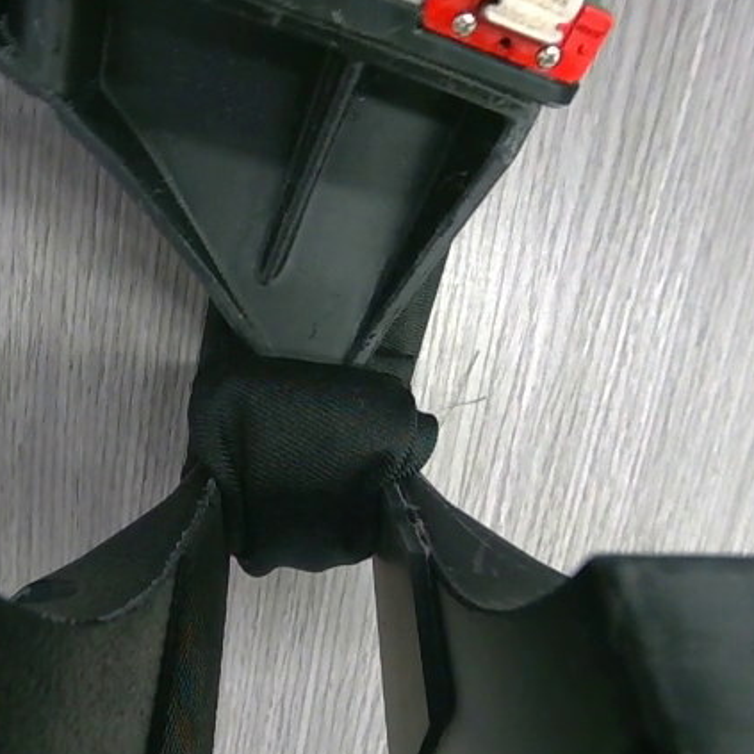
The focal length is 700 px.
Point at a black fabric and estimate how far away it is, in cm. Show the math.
Pixel: (300, 444)
Edges: (205, 466), (421, 466)
Size in the image = 421 - 205 = 216 px
True size ≈ 3.8 cm
Depth = focal length × true size / size in the image = 700 × 3.8 / 216 = 12.3 cm
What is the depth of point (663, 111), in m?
0.160
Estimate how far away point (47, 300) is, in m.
0.149
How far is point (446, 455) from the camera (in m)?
0.171
